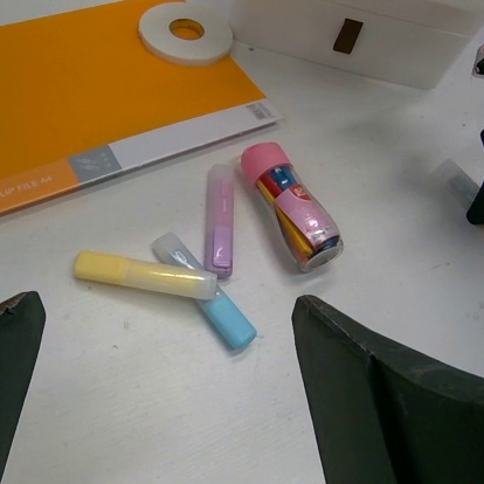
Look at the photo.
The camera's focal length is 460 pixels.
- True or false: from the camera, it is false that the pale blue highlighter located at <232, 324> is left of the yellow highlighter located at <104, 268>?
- True
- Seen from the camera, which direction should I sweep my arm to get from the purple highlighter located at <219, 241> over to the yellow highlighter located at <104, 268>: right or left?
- Left
